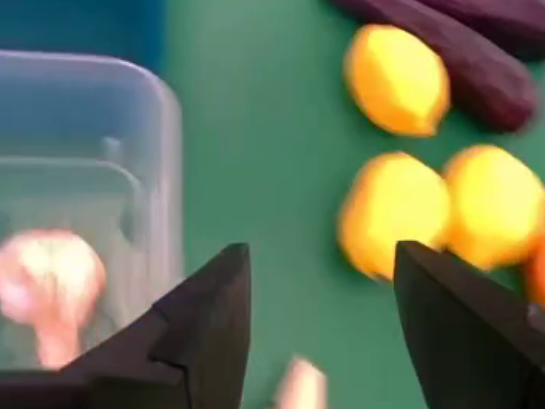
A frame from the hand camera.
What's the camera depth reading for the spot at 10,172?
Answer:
0.250 metres
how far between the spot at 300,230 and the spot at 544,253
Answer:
0.142 metres
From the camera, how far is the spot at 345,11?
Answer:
0.352 metres
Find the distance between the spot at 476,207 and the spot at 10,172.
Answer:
0.254 metres
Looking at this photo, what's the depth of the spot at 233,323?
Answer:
0.083 metres
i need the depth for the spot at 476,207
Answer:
0.292 metres
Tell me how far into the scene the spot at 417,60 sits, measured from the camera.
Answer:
0.296 metres
